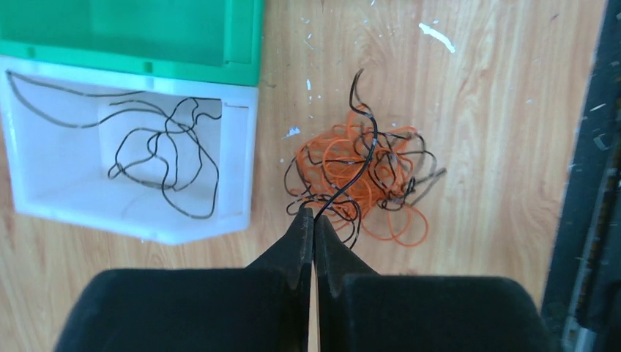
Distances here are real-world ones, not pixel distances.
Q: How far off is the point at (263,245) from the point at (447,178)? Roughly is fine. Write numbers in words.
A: Eighteen centimetres
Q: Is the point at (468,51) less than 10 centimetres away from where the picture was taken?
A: No
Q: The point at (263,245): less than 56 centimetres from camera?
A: Yes
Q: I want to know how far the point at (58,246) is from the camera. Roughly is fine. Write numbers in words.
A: Thirty-six centimetres
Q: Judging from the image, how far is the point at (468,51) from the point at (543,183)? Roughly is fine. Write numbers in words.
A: Twelve centimetres
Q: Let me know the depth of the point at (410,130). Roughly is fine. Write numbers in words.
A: Twenty-six centimetres
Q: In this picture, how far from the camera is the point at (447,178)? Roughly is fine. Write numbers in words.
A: Twenty-seven centimetres
